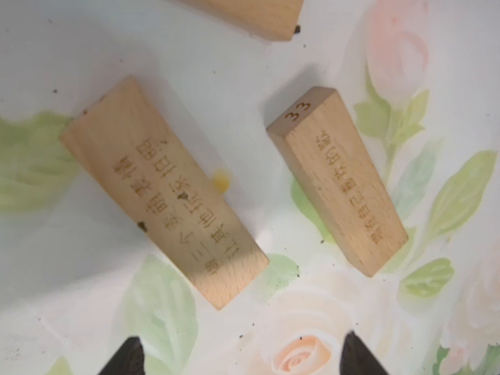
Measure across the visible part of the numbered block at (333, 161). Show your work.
Real size ~ 7.7 cm
Endpoints: (295, 101), (393, 257)
Size in pixels = sqrt((393 - 295)**2 + (257 - 101)**2) = 184 px
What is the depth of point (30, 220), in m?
0.105
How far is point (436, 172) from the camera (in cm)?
16.8
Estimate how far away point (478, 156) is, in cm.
17.6
